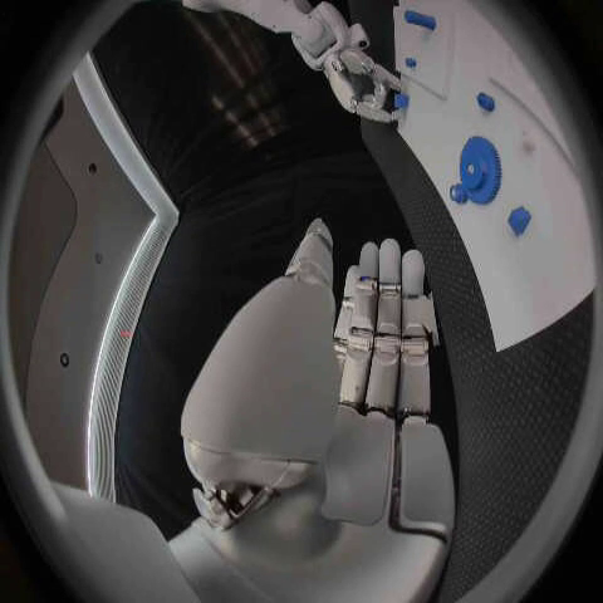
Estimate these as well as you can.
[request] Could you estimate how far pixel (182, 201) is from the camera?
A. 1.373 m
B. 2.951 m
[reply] A
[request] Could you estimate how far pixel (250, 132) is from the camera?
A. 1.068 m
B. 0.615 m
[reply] A
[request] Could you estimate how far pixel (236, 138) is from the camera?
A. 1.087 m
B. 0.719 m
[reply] A
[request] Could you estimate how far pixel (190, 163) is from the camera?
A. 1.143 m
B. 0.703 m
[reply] A
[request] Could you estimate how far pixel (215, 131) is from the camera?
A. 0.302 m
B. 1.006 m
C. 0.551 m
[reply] B
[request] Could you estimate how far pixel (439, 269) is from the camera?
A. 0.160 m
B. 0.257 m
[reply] B
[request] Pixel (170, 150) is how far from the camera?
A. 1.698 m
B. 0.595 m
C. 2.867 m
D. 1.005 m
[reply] D
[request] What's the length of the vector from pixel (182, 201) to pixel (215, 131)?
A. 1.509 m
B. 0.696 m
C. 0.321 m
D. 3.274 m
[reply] B
